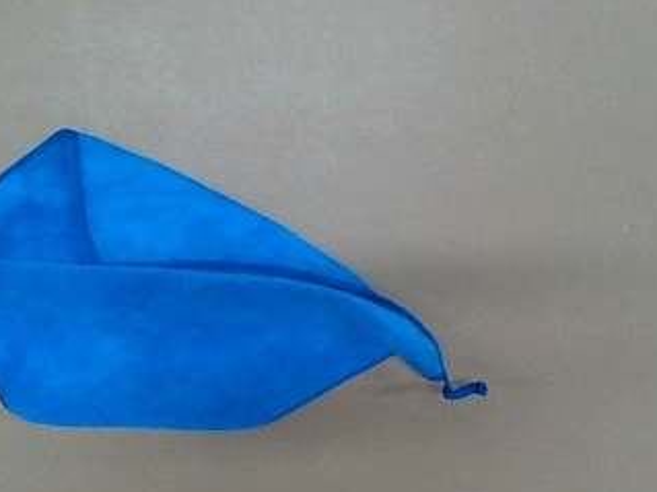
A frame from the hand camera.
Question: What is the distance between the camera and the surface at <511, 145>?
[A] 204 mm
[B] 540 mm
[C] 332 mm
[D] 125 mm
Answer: B

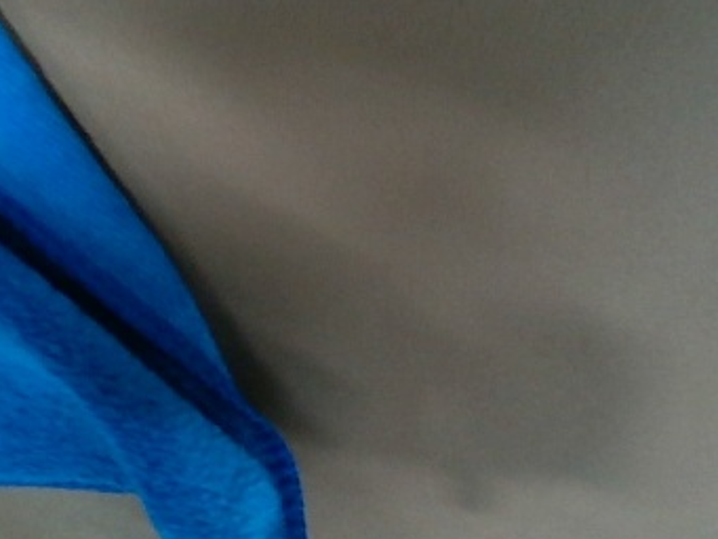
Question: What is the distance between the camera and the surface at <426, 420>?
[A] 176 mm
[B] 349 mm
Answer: A

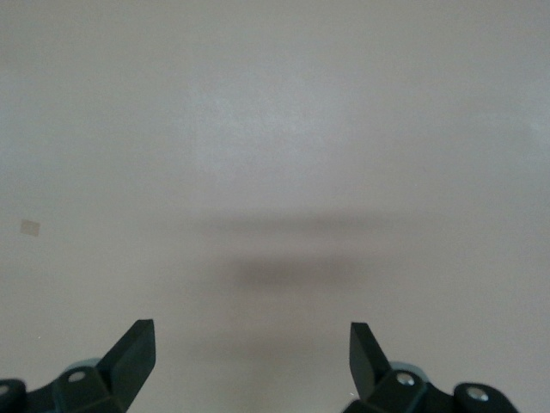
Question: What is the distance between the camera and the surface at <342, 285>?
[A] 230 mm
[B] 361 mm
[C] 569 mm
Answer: C

